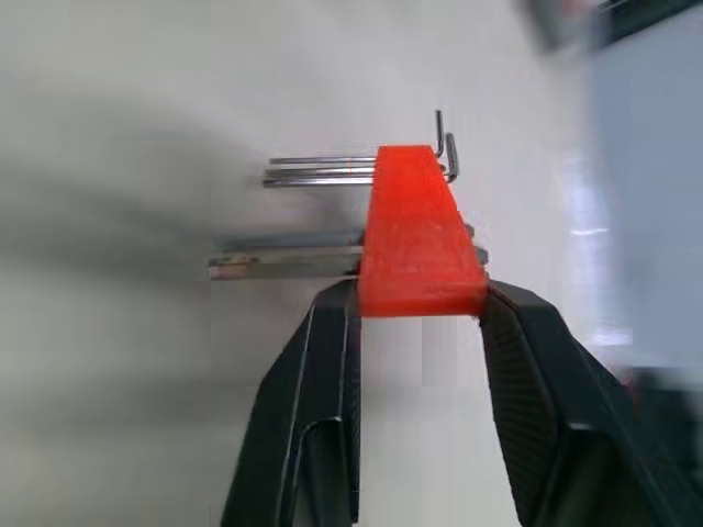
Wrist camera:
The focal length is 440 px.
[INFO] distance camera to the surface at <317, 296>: 85 millimeters.
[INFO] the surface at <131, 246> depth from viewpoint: 103 millimeters.
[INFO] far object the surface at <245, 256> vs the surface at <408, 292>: The surface at <245, 256>.
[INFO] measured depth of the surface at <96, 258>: 97 millimeters.
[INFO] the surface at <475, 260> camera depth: 92 millimeters.
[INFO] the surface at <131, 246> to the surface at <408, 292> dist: 66 millimeters.
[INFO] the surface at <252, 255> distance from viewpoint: 111 millimeters.
